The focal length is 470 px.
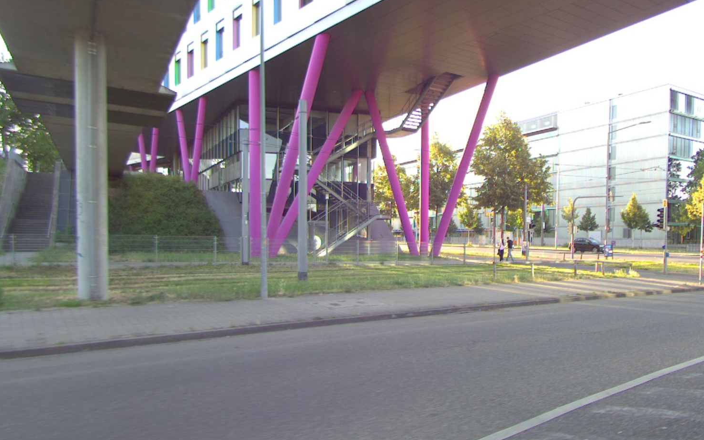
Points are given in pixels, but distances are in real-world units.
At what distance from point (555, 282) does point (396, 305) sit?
8.17 m

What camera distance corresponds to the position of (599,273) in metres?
20.2

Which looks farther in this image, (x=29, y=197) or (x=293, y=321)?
(x=29, y=197)

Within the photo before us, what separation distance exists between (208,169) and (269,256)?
22769mm

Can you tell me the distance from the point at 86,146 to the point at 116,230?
23.1 meters

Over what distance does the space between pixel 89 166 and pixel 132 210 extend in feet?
81.6

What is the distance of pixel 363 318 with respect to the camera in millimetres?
9851

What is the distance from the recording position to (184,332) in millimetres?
8057

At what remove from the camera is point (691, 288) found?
53.3 ft

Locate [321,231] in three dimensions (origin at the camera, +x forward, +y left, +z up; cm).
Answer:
(3602, 224, -88)

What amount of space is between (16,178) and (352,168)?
2654 centimetres

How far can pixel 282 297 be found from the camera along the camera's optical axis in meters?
12.0

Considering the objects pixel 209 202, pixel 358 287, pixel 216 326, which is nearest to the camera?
pixel 216 326

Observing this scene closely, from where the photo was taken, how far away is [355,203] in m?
41.1

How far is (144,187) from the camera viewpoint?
36.6 m

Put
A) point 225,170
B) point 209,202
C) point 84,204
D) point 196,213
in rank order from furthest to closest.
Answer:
point 225,170, point 209,202, point 196,213, point 84,204

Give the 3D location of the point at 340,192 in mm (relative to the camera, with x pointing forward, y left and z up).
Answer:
(40698, 948, 2269)

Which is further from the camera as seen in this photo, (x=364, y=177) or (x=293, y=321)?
(x=364, y=177)

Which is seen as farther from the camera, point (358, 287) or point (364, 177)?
point (364, 177)

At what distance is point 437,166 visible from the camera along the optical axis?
54.6 meters

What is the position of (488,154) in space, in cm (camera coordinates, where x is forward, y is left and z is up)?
(4746, -1390, 639)

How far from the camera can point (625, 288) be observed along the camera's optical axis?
15.2 meters

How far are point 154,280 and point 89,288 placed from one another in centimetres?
610
